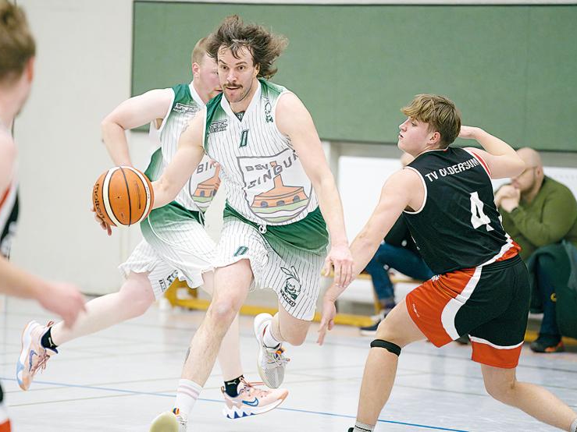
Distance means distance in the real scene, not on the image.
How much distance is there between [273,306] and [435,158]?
11593 mm

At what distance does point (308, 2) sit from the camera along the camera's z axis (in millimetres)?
19378

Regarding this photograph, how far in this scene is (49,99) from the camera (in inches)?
866

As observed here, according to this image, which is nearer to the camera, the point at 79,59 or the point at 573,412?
the point at 573,412

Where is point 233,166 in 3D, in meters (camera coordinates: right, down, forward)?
(-0.26, -0.23, 9.15)

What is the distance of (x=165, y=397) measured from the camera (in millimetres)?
11094

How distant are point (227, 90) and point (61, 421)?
190 centimetres

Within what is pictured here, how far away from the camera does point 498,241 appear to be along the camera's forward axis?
337 inches

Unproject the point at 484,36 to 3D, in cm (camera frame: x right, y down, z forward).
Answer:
(180, -165, 1820)

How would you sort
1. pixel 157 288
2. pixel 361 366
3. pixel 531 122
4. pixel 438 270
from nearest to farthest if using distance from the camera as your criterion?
pixel 438 270, pixel 157 288, pixel 361 366, pixel 531 122

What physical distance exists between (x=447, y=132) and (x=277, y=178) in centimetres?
98

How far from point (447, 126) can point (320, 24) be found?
1087 cm

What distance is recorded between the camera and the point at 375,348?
27.6 ft

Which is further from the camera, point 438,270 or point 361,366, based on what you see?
point 361,366

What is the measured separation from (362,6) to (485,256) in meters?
10.8

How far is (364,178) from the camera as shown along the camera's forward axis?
19.2 meters

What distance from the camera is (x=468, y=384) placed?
12.9 m

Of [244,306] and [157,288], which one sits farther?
[244,306]

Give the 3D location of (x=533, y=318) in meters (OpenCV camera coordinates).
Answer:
(2.24, 0.94, 18.16)

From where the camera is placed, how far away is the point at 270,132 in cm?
895

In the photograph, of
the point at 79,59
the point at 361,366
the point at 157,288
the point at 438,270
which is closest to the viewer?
the point at 438,270

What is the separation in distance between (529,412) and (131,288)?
2.50m

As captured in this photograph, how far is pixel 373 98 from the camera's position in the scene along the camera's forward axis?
19.0 metres
